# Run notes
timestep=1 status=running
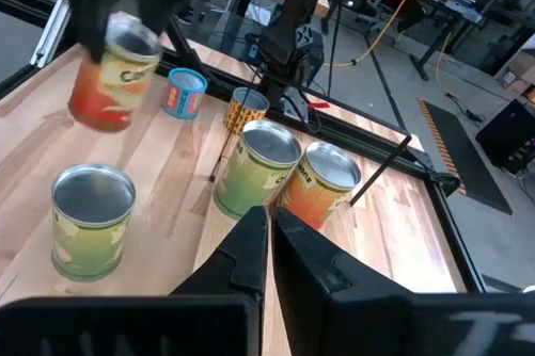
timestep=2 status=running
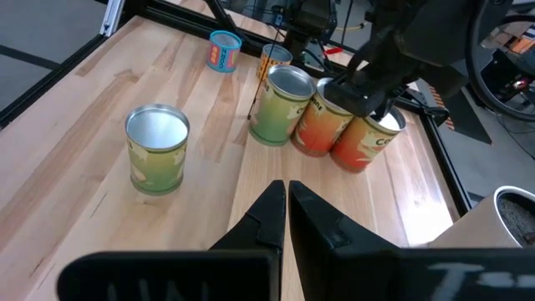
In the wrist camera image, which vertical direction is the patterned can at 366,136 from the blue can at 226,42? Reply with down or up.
down
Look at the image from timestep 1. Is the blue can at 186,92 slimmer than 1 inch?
no
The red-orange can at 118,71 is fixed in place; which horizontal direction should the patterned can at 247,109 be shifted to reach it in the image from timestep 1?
left
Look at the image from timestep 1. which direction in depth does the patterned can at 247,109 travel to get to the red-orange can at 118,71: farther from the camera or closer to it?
closer
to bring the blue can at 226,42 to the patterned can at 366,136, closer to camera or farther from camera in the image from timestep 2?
closer
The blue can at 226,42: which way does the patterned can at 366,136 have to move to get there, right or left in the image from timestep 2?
left
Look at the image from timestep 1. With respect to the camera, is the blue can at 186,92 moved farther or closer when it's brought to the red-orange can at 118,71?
closer
